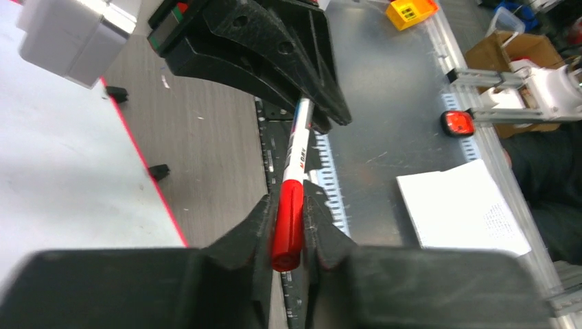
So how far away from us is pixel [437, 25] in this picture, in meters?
0.825 meters
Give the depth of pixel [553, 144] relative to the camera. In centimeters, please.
82.9 centimeters
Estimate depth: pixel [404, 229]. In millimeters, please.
546 millimeters
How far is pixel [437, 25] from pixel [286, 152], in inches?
24.9 inches
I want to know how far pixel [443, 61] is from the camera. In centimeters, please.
77.4 centimeters
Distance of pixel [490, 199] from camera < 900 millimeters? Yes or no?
Yes
